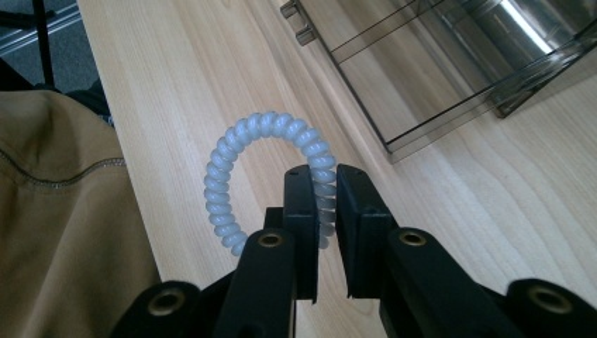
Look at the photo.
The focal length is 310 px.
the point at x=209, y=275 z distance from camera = 0.20m
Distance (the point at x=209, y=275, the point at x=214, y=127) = 0.11m
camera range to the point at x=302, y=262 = 0.08m
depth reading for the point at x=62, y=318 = 0.19m
